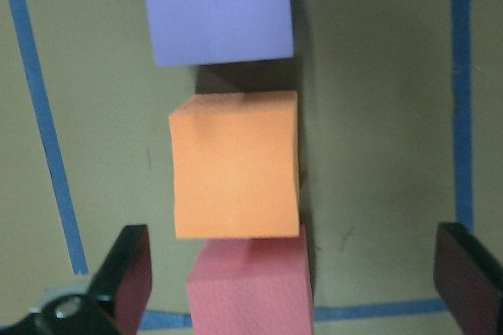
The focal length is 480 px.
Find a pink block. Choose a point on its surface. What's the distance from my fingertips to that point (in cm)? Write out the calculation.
Where the fingertips would meet: at (292, 233), depth ~ 15.9 cm
Pink block: at (248, 286), depth ~ 23.5 cm
Forward = object depth - fingertip depth = 23.5 - 15.9 = 7.6 cm
Right of the fingertips ~ -1.6 cm
Down from the fingertips ~ 4.5 cm
Distance = sqrt(forward**2 + right**2 + down**2) = sqrt(7.6**2 + (-1.6)**2 + 4.5**2) = 9.0 cm
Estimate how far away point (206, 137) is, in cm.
21.7
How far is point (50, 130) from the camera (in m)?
0.282
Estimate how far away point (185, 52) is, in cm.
20.6
